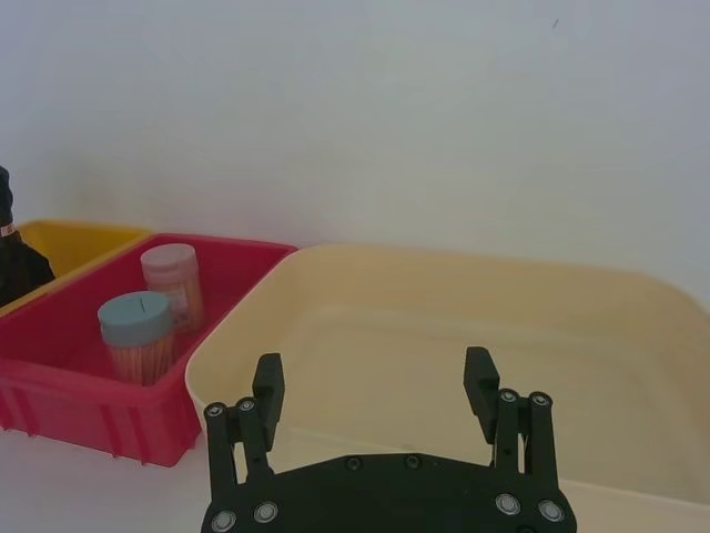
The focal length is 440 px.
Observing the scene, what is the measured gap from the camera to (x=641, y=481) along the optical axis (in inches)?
10.66

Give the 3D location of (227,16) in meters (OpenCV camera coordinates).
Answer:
(-0.120, -0.233, 0.403)

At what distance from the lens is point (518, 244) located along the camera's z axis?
41.0cm

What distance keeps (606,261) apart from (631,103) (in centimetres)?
13.5

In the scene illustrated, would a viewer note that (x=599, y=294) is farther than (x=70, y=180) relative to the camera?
No

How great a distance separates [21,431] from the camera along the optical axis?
319 millimetres

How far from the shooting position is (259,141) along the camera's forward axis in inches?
17.52

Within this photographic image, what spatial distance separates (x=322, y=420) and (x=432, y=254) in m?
0.19

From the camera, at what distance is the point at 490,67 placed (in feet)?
1.18

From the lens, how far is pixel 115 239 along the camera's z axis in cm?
51.2

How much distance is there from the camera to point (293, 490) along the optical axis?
107 mm

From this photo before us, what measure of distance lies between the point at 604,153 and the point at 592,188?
0.097 feet

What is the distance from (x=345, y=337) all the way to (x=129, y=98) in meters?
0.34

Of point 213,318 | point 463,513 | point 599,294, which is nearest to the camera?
point 463,513

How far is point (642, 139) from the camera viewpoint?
344 millimetres

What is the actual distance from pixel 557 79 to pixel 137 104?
41.5cm

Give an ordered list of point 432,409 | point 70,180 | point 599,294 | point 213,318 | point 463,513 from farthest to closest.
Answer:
point 70,180 > point 213,318 > point 599,294 > point 432,409 > point 463,513

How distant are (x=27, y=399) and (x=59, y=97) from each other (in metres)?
0.36

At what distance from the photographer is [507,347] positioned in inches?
15.50

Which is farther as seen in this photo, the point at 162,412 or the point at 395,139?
the point at 395,139

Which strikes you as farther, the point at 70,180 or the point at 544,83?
the point at 70,180

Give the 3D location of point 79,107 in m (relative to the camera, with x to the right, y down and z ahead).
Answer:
(-0.312, -0.179, 0.485)

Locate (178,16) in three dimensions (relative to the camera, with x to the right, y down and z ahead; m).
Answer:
(-0.172, -0.241, 0.415)
